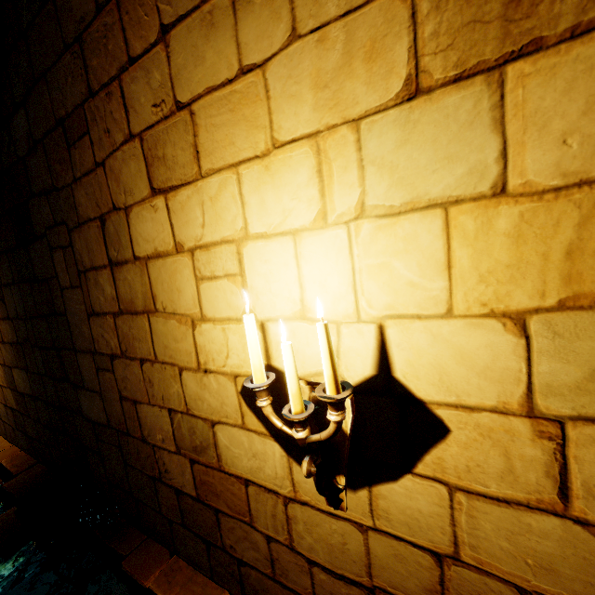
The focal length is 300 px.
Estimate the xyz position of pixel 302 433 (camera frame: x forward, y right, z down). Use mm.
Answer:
(1134, 19, 519)

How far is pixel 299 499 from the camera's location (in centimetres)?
152

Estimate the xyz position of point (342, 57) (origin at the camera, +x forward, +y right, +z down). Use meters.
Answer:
(1.02, 0.15, -0.82)

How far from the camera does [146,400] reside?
214 cm

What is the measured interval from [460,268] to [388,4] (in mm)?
849

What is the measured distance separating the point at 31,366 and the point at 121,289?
2373mm

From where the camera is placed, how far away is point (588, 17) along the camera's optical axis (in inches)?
28.0

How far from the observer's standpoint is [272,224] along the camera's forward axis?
1.30 meters

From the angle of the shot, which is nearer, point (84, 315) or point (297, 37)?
point (297, 37)

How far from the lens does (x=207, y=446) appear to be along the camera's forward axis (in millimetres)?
1857

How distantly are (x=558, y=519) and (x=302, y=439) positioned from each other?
0.84 metres

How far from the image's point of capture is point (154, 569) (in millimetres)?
2293

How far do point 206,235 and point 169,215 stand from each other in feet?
0.99

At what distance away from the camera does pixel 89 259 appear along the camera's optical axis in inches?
86.9

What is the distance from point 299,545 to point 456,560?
807 millimetres

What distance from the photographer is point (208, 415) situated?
179 centimetres

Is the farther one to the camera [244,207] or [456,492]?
[244,207]

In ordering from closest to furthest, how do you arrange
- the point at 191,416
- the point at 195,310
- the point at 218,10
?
the point at 218,10 → the point at 195,310 → the point at 191,416

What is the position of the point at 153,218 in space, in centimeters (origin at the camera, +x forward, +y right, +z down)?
(172, -83, -45)

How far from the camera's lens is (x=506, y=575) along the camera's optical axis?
106 cm

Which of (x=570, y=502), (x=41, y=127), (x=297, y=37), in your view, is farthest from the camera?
(x=41, y=127)

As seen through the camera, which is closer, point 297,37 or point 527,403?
point 527,403

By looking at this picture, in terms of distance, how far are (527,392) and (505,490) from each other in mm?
367
